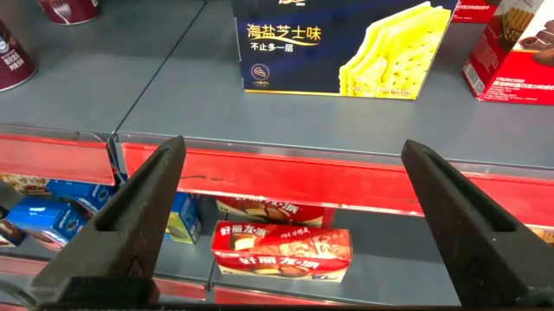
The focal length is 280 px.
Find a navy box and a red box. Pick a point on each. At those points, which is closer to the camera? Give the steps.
Navy box: pixel (341, 43), depth ≈ 22.7 cm
Red box: pixel (281, 250), depth ≈ 49.7 cm
Depths: 22.7 < 49.7
Closer to the camera: navy box
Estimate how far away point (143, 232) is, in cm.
8.1
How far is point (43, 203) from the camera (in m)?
0.529
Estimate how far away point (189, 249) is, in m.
0.603
